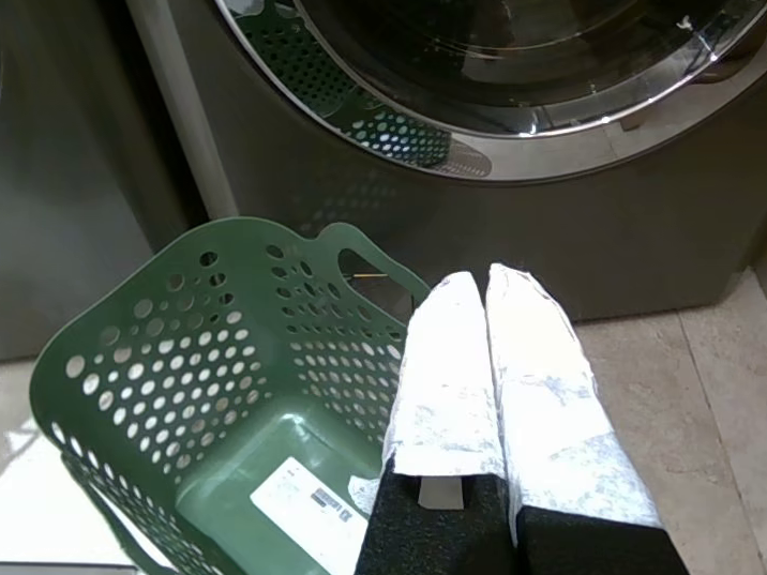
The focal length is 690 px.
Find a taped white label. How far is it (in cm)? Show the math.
Position in the image: (311, 513)
Edge pixels: (297, 543), (339, 496)
Size in pixels = √((339 - 297)² + (543 - 496)²) = 63 px
Actual size ≈ 6.9 cm
Depth = focal length × actual size / size in pixels = 690 × 6.9 / 63 = 75.6 cm
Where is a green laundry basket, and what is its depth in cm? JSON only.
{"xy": [211, 390], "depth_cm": 75.8}
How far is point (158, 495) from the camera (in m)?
0.745
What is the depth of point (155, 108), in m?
0.672
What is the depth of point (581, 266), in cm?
81.7
